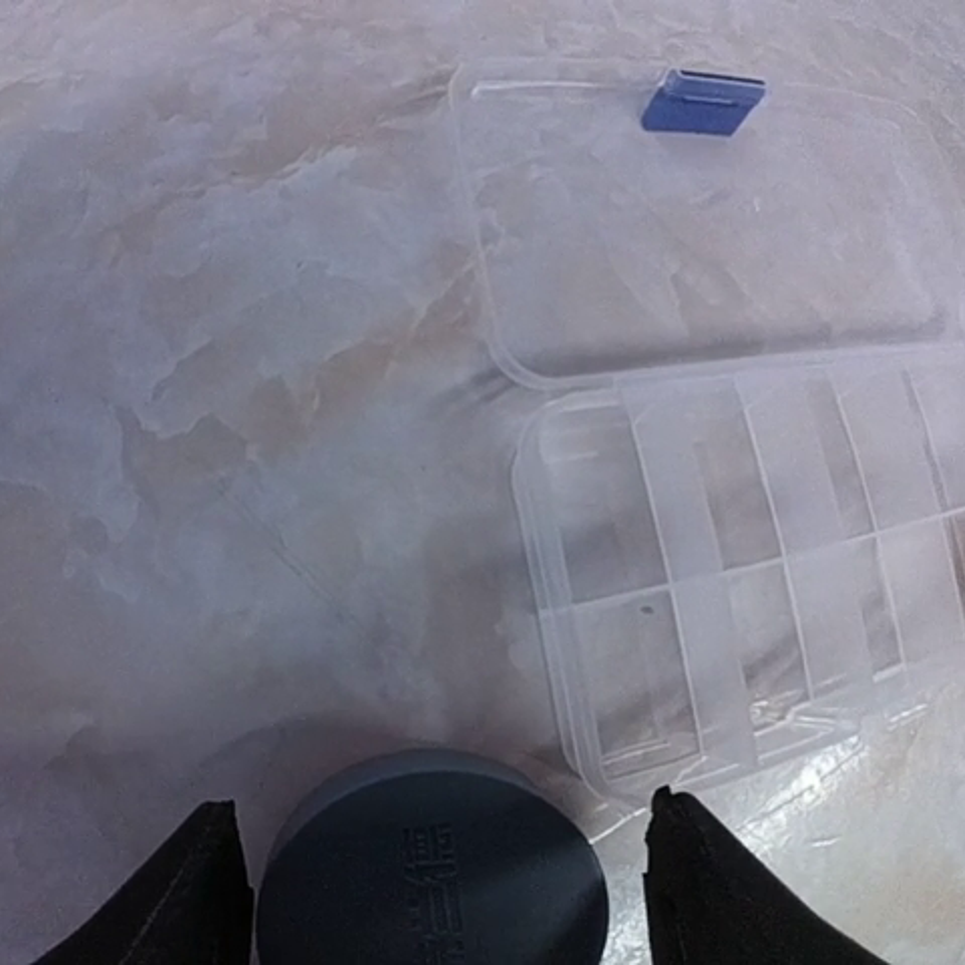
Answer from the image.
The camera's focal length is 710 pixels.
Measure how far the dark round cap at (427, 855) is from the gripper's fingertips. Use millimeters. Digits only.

10

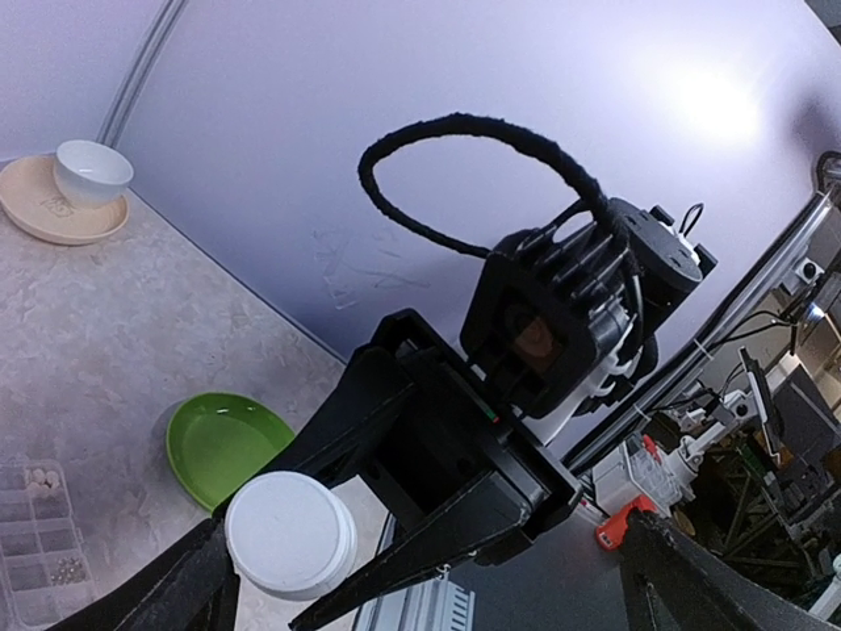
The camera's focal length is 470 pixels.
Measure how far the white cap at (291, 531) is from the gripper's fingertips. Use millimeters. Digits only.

31

